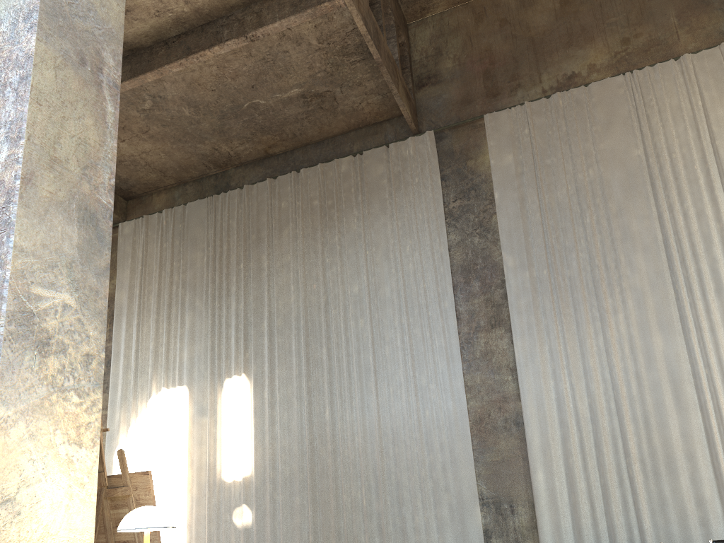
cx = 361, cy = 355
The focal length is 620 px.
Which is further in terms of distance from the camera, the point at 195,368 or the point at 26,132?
the point at 195,368

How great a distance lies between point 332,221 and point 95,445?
9.85 m

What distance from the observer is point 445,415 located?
34.7 feet

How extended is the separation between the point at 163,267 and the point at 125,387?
2770mm

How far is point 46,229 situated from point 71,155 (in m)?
0.50

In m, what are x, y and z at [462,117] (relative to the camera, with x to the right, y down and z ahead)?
(1.96, -4.65, 12.11)

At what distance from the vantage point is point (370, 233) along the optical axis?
39.4 ft

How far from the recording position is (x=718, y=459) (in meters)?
8.87

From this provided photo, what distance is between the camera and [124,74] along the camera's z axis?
416 inches

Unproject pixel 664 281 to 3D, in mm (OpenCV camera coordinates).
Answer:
(4777, -1163, 9797)

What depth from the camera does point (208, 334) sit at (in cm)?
1289

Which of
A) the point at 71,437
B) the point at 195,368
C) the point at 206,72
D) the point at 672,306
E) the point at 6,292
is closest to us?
the point at 6,292

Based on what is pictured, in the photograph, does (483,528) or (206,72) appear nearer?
(483,528)

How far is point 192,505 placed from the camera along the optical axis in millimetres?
11982

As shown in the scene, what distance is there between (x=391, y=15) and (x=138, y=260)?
293 inches

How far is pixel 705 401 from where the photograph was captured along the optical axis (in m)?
9.12

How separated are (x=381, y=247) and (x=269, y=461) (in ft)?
14.9

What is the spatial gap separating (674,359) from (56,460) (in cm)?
903

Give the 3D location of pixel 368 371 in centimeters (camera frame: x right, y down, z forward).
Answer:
(11, 29, 1134)

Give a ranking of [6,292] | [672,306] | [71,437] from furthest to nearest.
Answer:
1. [672,306]
2. [71,437]
3. [6,292]

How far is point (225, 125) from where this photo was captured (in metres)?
12.6

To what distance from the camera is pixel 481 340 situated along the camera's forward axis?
10.8 m

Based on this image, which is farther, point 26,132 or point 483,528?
point 483,528
